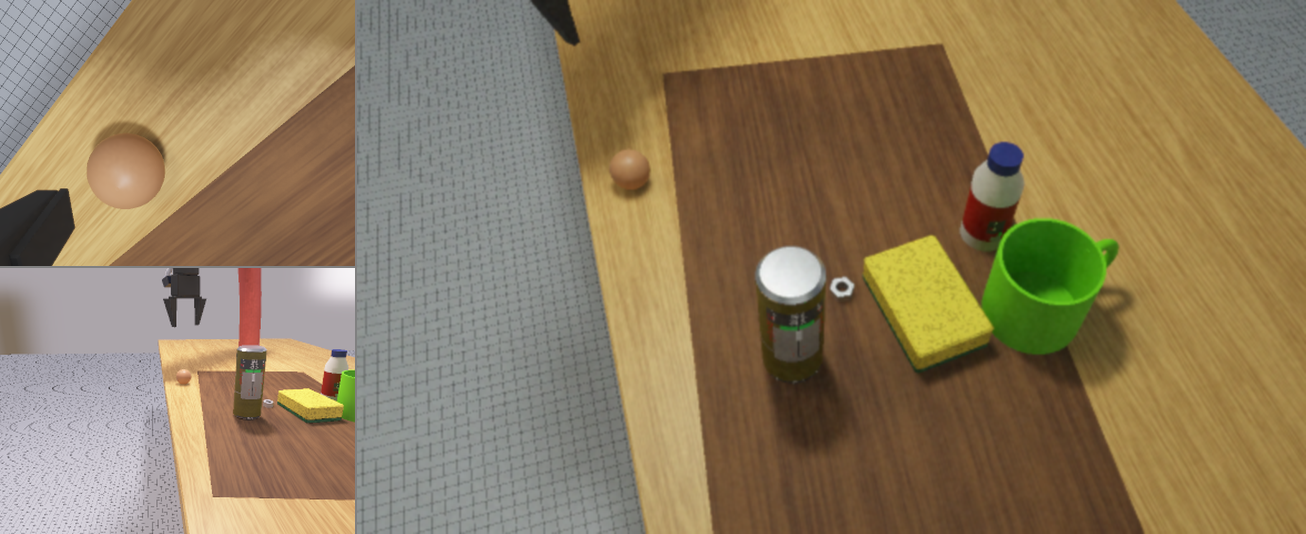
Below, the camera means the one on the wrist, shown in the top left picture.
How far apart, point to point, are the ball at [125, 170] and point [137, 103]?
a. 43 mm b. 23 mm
a

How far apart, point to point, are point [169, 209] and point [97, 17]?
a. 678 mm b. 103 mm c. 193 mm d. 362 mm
a

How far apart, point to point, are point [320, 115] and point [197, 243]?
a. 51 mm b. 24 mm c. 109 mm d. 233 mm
c

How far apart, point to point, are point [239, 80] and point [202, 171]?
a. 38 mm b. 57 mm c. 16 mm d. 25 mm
b

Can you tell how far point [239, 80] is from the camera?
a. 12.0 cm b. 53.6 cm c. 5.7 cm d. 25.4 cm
d

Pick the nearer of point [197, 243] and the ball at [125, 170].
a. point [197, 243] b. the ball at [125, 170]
b

